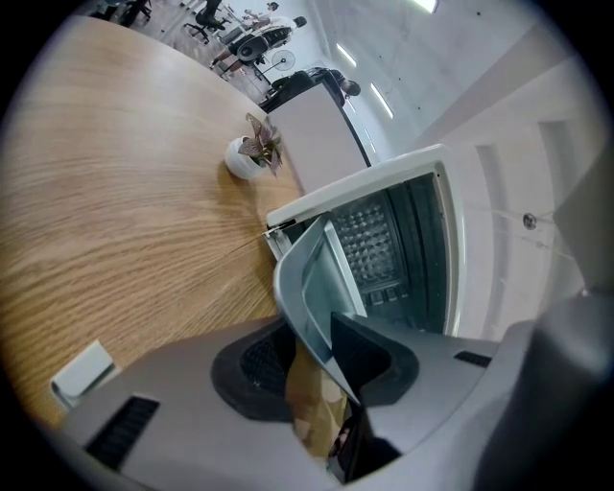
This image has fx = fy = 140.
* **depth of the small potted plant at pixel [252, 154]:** 14.4 cm
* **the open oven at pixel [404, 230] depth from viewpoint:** 32.5 cm
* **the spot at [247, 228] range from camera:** 18.2 cm
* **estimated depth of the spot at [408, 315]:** 29.1 cm
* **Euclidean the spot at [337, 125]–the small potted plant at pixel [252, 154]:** 42.9 cm
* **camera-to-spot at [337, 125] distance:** 40.7 cm
